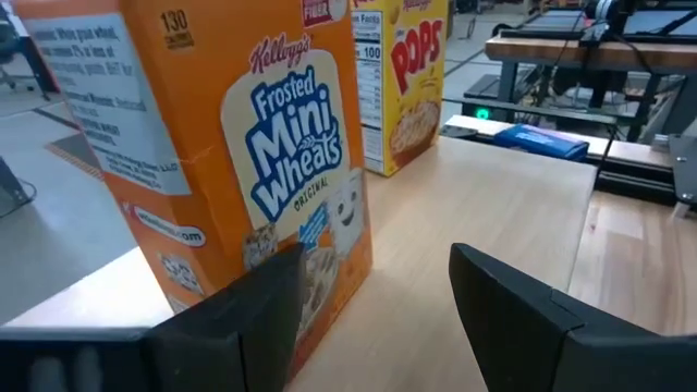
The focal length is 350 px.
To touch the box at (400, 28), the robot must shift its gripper 0.017 m right, 0.078 m up and 0.118 m forward.
